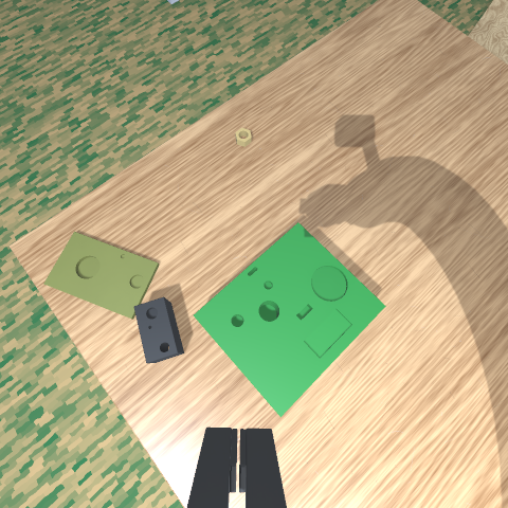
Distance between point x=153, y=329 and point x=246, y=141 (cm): 34.1
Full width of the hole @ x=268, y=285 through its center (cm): 1.2
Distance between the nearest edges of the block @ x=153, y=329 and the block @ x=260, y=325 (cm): 3.1
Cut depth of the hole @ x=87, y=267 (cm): 0.7
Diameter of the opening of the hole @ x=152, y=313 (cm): 1.5
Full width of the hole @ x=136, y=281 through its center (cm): 2.1
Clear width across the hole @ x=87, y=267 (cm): 3.6
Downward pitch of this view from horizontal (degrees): 72
